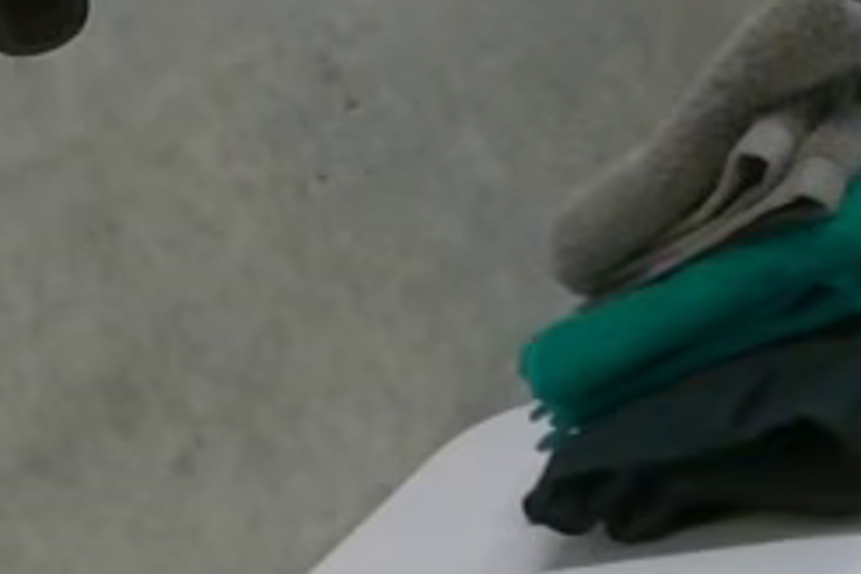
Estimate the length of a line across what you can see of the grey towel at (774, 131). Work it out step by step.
Physical span ≈ 8.4 cm
Endpoints: (731, 42), (814, 212)
Span in the image = sqrt((814 - 731)^2 + (212 - 42)^2) = 189 px
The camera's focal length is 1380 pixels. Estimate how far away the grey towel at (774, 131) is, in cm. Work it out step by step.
Distance from the camera = focal length * physical span / span in the image = 1380 * 8.4 / 189 = 61.3 cm
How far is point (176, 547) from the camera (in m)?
0.817
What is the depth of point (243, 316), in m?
0.893
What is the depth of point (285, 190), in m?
0.944
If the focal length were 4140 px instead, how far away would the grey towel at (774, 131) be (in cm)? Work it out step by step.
Distance from the camera = focal length * physical span / span in the image = 4140 * 8.4 / 189 = 184.0 cm
